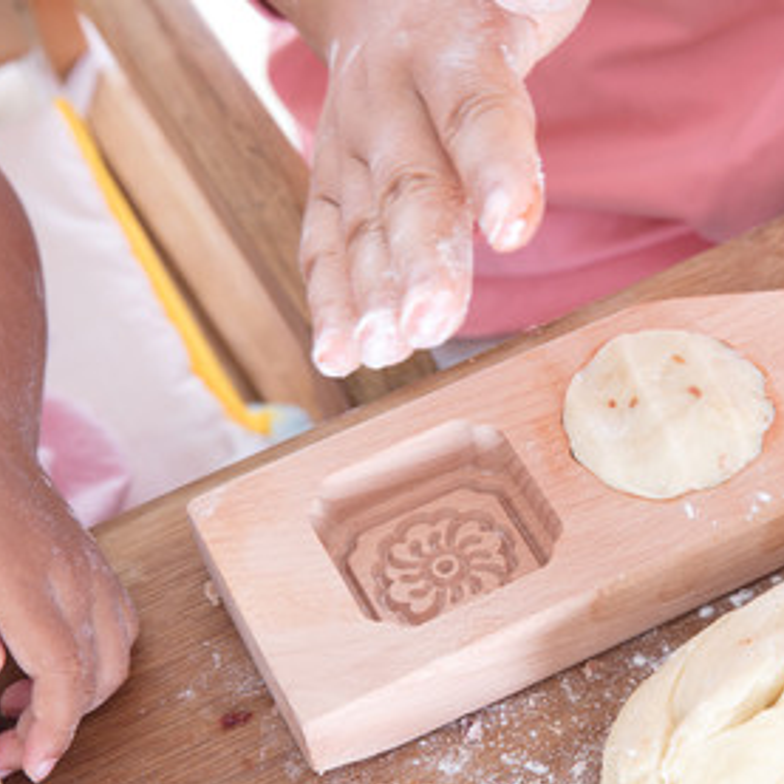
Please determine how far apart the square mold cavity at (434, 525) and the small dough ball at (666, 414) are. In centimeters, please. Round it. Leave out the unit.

6

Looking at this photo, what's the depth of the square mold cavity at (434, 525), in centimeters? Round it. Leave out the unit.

53

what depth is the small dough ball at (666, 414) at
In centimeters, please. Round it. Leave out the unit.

52

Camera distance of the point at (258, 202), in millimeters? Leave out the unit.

669

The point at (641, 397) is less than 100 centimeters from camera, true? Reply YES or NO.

YES

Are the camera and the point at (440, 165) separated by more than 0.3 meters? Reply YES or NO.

YES

